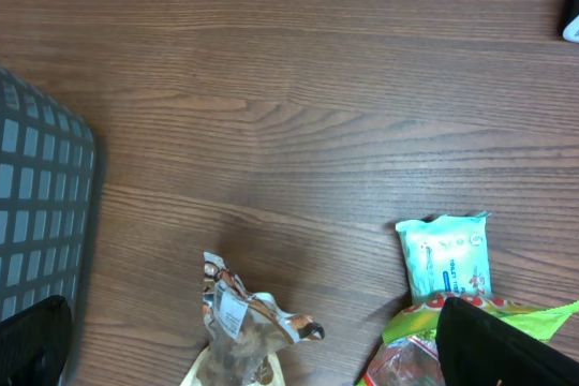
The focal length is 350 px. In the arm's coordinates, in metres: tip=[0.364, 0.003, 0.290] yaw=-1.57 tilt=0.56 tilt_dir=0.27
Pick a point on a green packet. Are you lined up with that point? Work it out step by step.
Green packet: at (537, 321)
Where the gripper would land: (291, 247)
Offset right in the picture ≈ 0.192 m
Offset up in the picture ≈ -0.046 m
Picture right, in the arm's axes = (cos(yaw), sin(yaw)) = (cos(-1.57), sin(-1.57)) = (0.001, -1.000)
Picture up, in the arm's axes = (-sin(yaw), cos(yaw)) = (1.000, 0.001)
Move = offset right × picture right + offset up × picture up = 0.192 × (0.001, -1.000) + (-0.046) × (1.000, 0.001) = (-0.046, -0.192) m
Target = tip + move = (0.364, 0.003) + (-0.046, -0.192) = (0.318, -0.189) m
Length of the move = √((-0.046)² + (-0.192)²) = 0.197 m
Lined up (within 0.02 m)? 0.197 ≥ 0.02, so no
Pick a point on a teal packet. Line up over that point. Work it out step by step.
Teal packet: at (444, 242)
Where the gripper would land: (291, 247)
Offset right in the picture ≈ 0.144 m
Offset up in the picture ≈ 0.010 m
Picture right, in the arm's axes = (cos(yaw), sin(yaw)) = (cos(-1.57), sin(-1.57)) = (0.001, -1.000)
Picture up, in the arm's axes = (-sin(yaw), cos(yaw)) = (1.000, 0.001)
Move = offset right × picture right + offset up × picture up = 0.144 × (0.001, -1.000) + 0.010 × (1.000, 0.001) = (0.010, -0.144) m
Target = tip + move = (0.364, 0.003) + (0.010, -0.144) = (0.374, -0.141) m
Length of the move = √(0.010² + (-0.144)²) = 0.144 m
Lined up already (within 0.02 m)? 0.144 ≥ 0.02, so no
